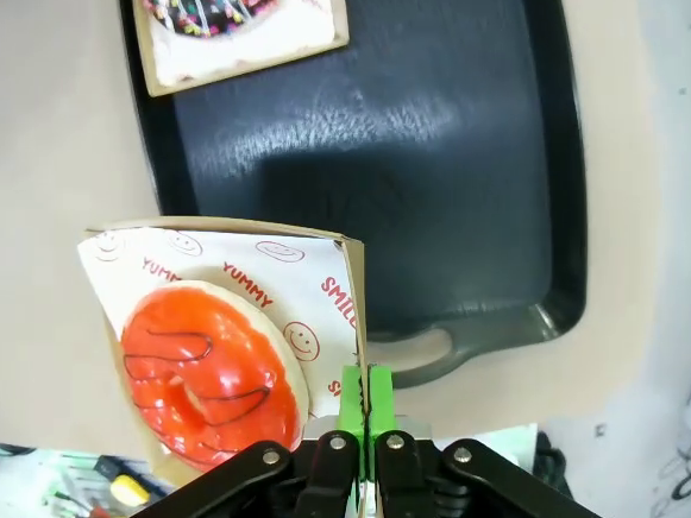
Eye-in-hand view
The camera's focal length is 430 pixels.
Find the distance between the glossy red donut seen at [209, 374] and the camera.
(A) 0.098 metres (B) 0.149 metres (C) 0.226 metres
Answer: B
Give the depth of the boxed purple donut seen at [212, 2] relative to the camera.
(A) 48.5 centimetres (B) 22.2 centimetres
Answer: B
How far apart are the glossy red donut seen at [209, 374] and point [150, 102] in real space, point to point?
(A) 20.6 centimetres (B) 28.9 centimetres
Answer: A
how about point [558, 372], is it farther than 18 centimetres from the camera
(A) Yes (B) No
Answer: A
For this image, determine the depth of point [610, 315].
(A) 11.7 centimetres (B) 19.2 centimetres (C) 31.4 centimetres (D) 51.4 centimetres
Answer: C
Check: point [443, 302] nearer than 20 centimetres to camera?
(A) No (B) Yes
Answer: A
